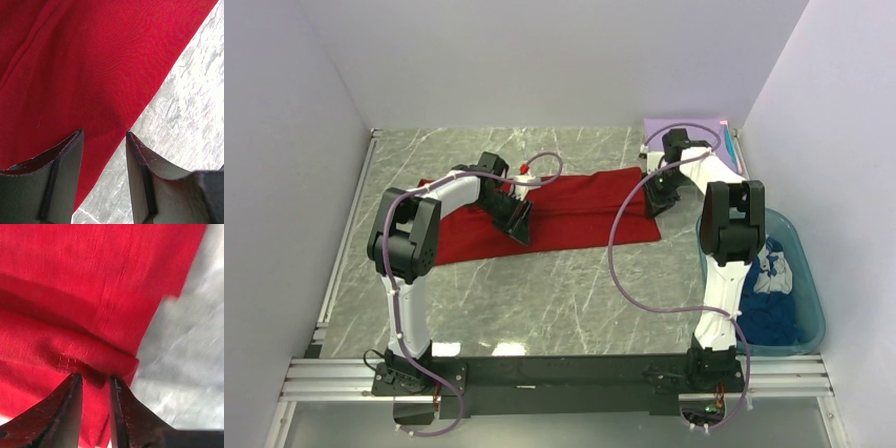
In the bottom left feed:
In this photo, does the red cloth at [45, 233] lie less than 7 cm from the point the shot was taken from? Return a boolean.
false

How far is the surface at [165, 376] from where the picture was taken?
approximately 0.153 m

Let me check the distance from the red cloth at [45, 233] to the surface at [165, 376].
approximately 0.087 m

